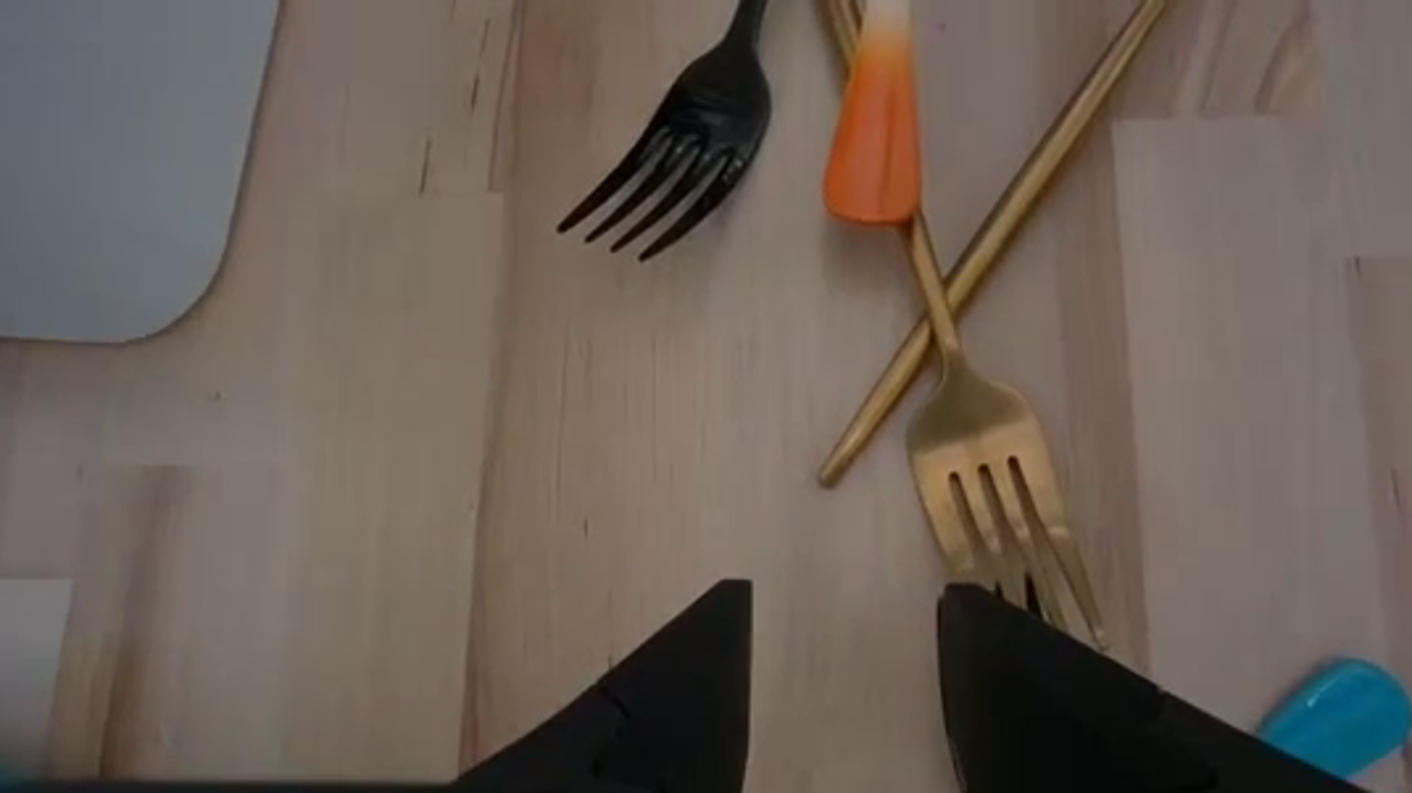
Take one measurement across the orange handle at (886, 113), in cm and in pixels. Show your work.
Actual size ≈ 1.6 cm
Edges: (841, 113), (918, 113)
Apparent size = 918 - 841 = 77 px
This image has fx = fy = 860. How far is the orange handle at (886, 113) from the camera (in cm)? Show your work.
Depth = focal length × actual size / apparent size = 860 × 1.6 / 77 = 17.9 cm
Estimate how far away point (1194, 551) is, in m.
0.171
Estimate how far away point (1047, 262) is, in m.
0.185
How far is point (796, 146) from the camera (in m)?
0.195
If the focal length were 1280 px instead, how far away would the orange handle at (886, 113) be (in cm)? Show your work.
Depth = focal length × actual size / apparent size = 1280 × 1.6 / 77 = 26.6 cm
